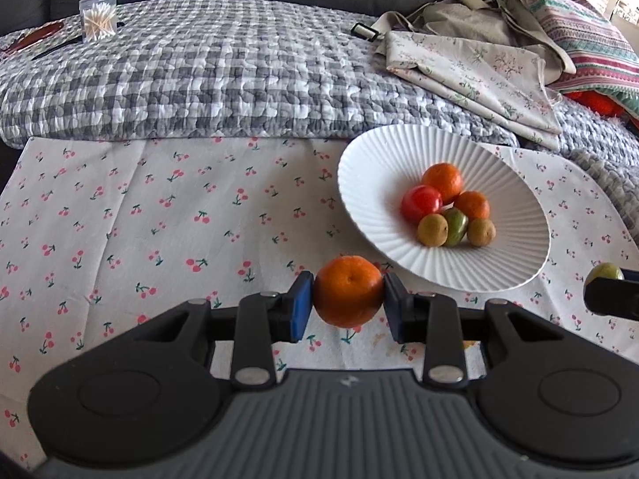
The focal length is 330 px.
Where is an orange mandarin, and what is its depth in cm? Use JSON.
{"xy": [349, 290], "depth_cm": 13.4}
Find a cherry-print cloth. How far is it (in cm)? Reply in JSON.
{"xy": [155, 215], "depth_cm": 25.8}
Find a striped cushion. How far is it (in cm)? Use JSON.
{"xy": [592, 38], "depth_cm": 50.7}
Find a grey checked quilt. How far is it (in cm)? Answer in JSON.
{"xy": [221, 73], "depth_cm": 34.3}
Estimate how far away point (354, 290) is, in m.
0.134
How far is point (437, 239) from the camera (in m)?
0.266
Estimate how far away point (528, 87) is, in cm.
50.2
